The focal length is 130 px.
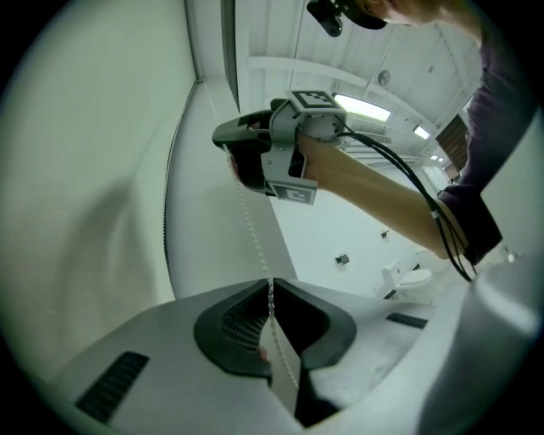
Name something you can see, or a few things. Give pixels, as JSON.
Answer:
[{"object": "bead chain", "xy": [257, 245]}]

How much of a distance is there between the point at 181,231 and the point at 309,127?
0.292m

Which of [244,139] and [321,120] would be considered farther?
[244,139]

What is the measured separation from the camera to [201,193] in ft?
0.884

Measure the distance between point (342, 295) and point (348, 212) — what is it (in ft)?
8.051

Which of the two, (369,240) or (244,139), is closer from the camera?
(244,139)

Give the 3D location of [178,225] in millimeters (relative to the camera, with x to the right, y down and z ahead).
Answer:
(-201, 19, 239)

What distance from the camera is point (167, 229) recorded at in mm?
230

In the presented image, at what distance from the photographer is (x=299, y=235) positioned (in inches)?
75.14

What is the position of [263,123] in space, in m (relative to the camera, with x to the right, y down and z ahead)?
(-0.012, -0.124, 0.148)

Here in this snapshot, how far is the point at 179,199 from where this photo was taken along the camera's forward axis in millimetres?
258

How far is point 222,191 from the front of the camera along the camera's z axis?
276mm

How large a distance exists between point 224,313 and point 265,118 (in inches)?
8.01

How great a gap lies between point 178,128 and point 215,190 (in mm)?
346

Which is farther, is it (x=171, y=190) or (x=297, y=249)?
(x=297, y=249)

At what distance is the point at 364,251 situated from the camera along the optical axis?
1.909 m

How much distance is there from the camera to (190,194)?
0.871 ft

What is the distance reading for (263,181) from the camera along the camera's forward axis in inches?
6.80
